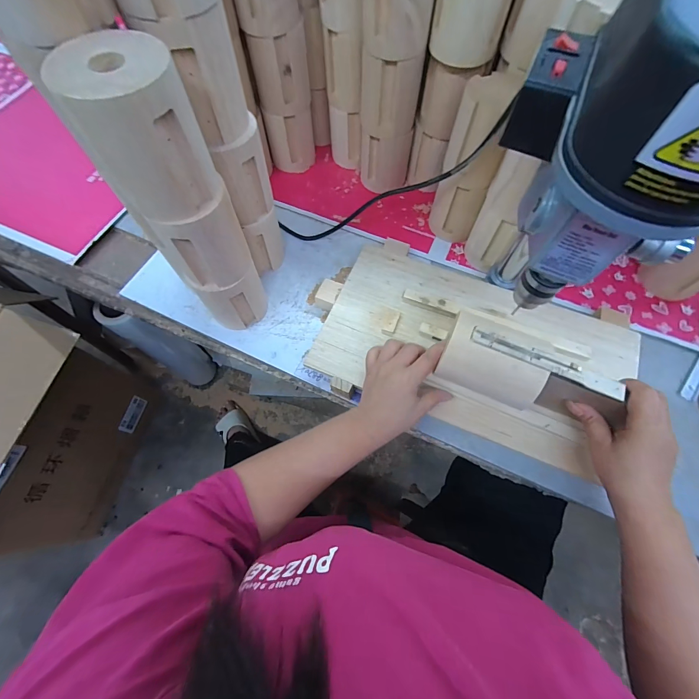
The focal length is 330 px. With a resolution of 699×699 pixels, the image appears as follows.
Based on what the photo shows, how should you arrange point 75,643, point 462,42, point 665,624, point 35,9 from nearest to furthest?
point 75,643 → point 35,9 → point 665,624 → point 462,42

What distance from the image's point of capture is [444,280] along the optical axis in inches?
18.58

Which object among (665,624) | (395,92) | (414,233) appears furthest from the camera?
(414,233)

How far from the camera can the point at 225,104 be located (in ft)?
1.032

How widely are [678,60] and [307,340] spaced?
401 mm

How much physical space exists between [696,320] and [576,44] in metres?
0.455

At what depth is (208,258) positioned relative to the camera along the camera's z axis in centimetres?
34.3

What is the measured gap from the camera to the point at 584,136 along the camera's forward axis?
18.0cm

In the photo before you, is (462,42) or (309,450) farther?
(462,42)

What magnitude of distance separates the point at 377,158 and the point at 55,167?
55.4 cm

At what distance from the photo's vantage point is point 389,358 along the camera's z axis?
37.9 cm

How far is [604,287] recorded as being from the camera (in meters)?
0.504

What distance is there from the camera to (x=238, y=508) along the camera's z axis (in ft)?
0.896

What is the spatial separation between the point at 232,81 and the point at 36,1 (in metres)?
0.136

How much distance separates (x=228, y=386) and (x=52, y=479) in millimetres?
496

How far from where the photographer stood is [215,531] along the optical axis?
250mm

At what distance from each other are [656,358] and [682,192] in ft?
1.369

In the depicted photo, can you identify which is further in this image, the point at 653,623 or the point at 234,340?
the point at 234,340

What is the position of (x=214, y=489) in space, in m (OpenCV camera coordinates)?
(-0.111, 0.115, 0.274)

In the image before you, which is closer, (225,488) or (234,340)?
(225,488)

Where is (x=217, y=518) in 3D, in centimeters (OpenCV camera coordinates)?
(-10.4, 13.3, 26.3)

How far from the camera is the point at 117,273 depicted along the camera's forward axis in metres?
0.530

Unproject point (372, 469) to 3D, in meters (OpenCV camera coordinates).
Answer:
(0.072, 0.380, 1.053)
